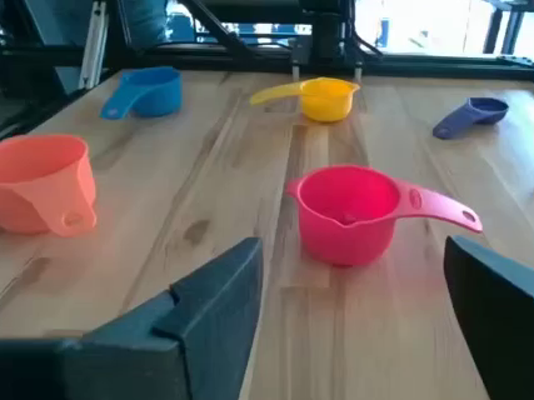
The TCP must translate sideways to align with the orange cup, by 22.4 centimetres left.
